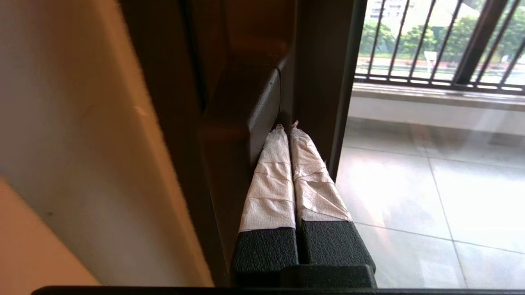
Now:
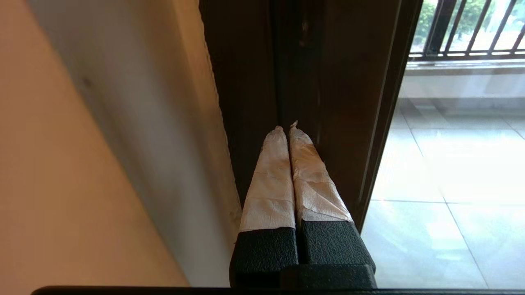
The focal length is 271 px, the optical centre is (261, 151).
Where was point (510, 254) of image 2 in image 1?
out of view
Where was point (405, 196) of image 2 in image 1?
[412, 228]
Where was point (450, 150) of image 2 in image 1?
[472, 191]
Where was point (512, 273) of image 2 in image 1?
out of view
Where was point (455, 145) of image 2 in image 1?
[478, 186]
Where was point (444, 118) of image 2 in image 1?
[473, 155]
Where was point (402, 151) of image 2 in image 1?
[420, 182]
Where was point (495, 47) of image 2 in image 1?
out of view
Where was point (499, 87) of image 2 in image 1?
out of view
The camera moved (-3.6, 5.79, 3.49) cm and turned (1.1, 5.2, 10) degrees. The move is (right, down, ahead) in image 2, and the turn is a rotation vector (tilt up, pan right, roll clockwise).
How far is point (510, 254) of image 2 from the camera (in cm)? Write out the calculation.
Same point in image 1: out of view, so can't triangulate
Depth by eye: about 104.2 cm
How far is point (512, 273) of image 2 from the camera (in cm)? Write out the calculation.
Same point in image 1: out of view, so can't triangulate
Depth by eye: about 98.2 cm
